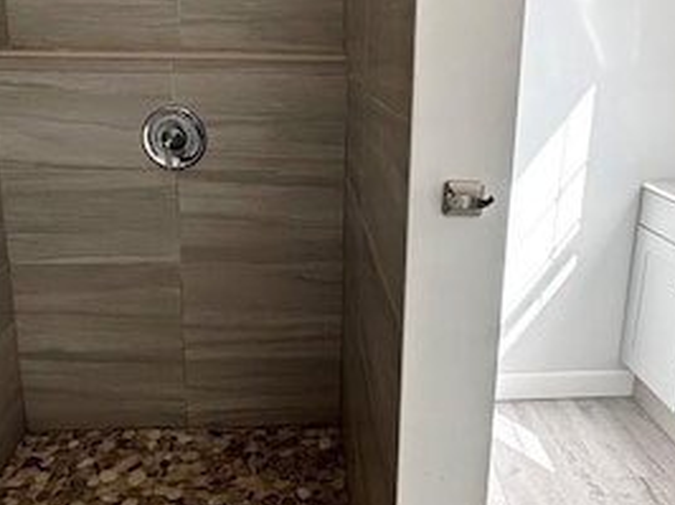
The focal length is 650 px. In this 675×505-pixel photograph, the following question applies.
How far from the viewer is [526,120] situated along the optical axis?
236 cm

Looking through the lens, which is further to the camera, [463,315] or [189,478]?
[189,478]

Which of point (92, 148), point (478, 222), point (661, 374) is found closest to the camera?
point (478, 222)

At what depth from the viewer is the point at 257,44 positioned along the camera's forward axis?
1.99 metres

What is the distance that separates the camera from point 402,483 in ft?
3.36

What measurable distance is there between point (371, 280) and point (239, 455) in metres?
0.99

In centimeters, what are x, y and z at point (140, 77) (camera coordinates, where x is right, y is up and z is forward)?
(-56, 51, 182)

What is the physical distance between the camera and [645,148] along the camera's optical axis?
2445 mm

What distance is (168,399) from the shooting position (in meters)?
2.18

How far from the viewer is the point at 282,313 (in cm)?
211

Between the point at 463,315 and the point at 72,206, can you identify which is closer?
the point at 463,315

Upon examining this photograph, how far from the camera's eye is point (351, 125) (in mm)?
1755

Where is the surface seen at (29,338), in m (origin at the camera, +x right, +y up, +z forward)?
(-0.96, -0.26, 2.06)

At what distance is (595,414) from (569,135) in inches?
44.0

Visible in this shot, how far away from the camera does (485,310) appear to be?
947 mm

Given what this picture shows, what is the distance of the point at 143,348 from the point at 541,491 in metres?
1.39

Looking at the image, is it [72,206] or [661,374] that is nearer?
[72,206]

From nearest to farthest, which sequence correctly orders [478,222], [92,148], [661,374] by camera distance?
[478,222] < [92,148] < [661,374]

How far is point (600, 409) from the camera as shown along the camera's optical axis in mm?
2673

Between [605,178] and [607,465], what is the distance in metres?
1.04

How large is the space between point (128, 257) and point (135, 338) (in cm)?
27

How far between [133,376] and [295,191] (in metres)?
0.81

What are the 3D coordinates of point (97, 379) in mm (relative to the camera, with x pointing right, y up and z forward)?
(-767, -392, 2125)
